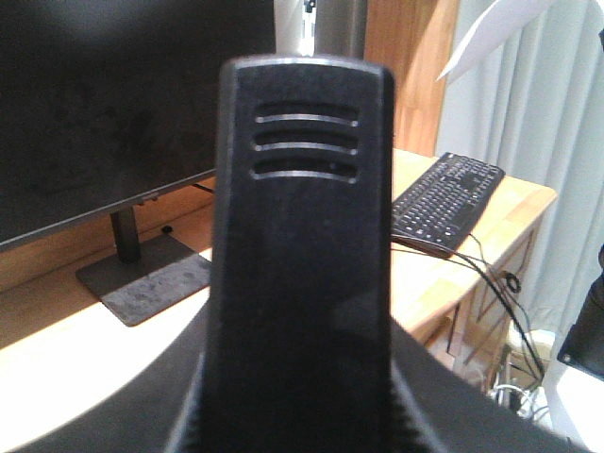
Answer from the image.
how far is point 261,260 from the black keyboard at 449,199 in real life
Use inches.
Estimated: 37 inches.
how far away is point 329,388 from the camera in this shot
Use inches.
Estimated at 3 inches.
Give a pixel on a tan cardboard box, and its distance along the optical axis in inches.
I can't answer that: there isn't a tan cardboard box in the photo.
